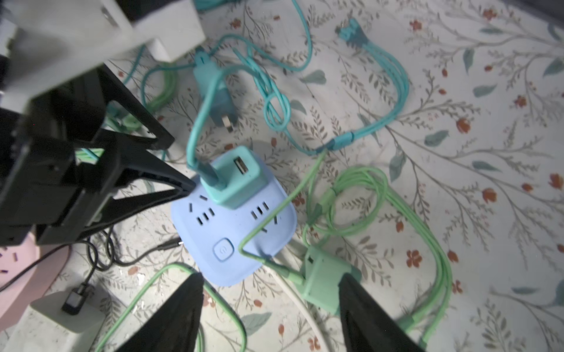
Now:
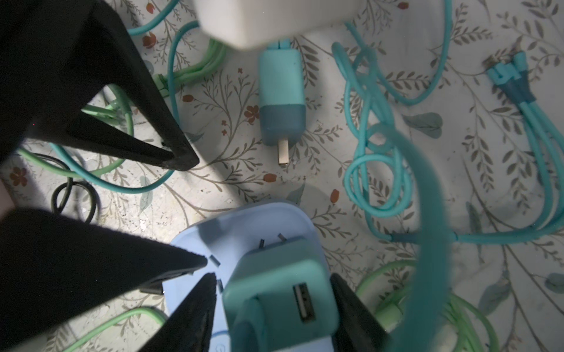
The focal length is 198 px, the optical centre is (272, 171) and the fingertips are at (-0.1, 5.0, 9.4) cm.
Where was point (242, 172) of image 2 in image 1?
[209, 150]
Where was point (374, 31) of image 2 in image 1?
[264, 37]
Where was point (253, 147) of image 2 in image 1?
[212, 132]
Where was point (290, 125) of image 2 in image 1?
[222, 101]
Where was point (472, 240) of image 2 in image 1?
[364, 131]
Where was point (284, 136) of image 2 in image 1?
[224, 114]
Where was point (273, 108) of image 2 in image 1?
[209, 96]
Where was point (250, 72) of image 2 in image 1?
[194, 87]
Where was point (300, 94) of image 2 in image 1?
[223, 82]
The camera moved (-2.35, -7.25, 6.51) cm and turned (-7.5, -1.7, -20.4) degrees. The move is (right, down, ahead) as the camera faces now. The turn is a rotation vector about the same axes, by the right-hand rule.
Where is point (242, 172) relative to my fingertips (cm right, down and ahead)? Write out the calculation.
Same point in image 1: (209, 150)
Lens distortion: small
Corrected for the turn = (209, 150) rotated by (7.5, 1.7, 20.4) degrees = (230, 104)
Shift in y = 104 - 172 = -68 px
Pixels from centre = 104 - 171 = -67 px
Depth = (focal length * move down - pixels from centre * move ahead) / shift = (198 * (-7.25) - (-67) * 6.51) / (-68) = (-1435.5 - (-436.17)) / (-68) = -999.33 / (-68) = 14.7 cm
Right of the camera = (x - centre x) * depth / focal length = (242 - 272) * 14.7 / 198 = -2.2 cm
Down from the camera = (y - centre y) * depth / focal length = (172 - 171) * 14.7 / 198 = 0.1 cm
Offset = (right, down, depth) - fingertips = (-2.2, 0.1, 14.7) - (-0.1, 5.0, 9.4) = (-2.1, -4.9, 5.3) cm
Would closing now pinch that exact spot? no
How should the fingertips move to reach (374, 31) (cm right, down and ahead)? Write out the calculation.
Same point in image 1: (264, 37)
Lens distortion: small, but non-square pixels can throw off triangulation
Depth by eye: about 15.4 cm
Right of the camera: about 8.0 cm
Down from the camera: about -10.3 cm
Offset = (right, down, depth) - fingertips = (8.0, -10.3, 15.4) - (-0.1, 5.0, 9.4) = (8.1, -15.3, 6.0) cm
Would closing now pinch that exact spot? no
